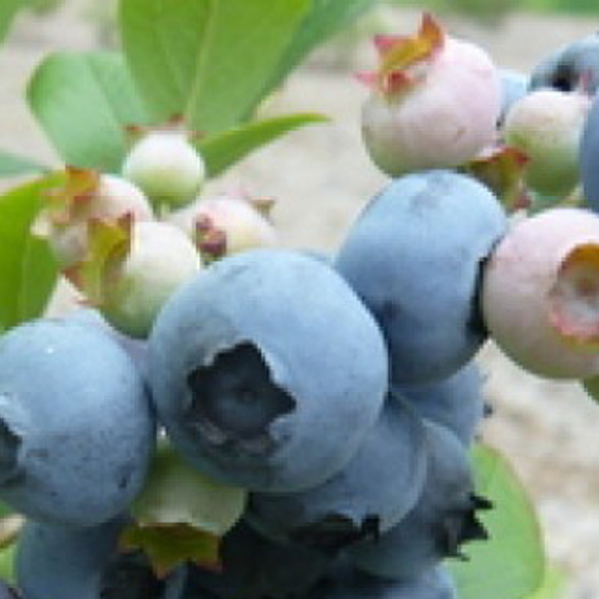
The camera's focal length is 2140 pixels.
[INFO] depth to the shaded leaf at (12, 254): 0.176 m
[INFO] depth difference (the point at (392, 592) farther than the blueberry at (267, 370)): 0.031 m
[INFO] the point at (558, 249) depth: 0.138 m
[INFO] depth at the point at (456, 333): 0.140 m
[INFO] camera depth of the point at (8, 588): 0.158 m
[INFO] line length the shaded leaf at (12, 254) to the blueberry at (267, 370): 0.049 m
